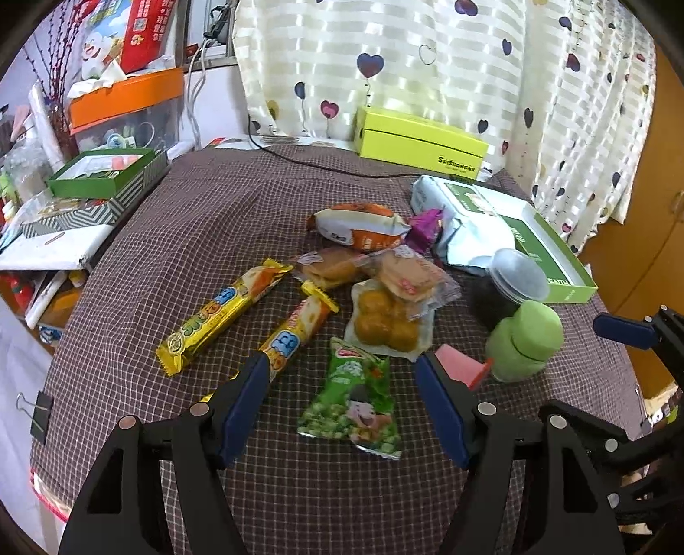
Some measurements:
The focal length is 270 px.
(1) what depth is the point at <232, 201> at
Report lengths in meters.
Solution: Roughly 0.319 m.
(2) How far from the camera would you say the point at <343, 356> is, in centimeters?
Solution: Roughly 17.0 cm.
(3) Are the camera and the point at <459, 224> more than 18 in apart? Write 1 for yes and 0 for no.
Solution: 0
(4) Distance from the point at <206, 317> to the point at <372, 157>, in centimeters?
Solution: Roughly 44.5 cm.
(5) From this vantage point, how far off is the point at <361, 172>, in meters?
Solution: Roughly 0.434 m.
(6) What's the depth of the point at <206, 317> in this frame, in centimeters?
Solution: Roughly 17.5 cm.
